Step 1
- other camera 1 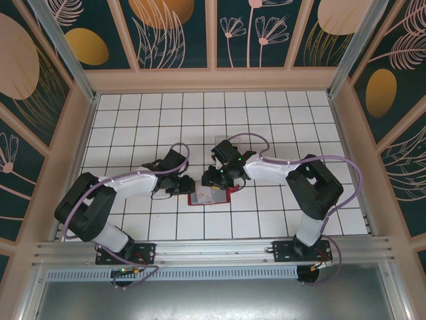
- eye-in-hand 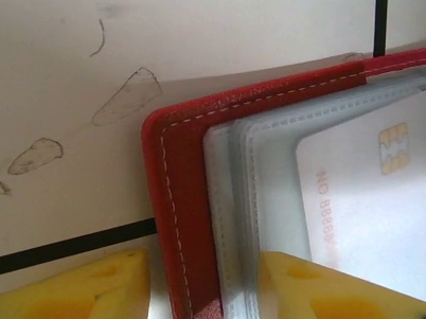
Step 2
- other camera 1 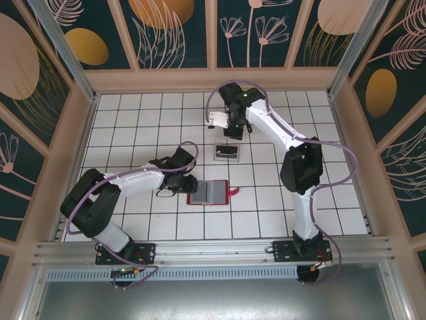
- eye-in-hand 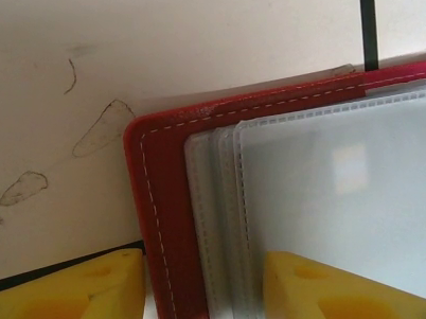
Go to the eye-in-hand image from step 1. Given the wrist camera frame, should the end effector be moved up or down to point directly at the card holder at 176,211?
up

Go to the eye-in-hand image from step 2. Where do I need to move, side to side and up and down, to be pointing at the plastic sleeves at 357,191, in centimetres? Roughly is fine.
right 4 cm; up 1 cm

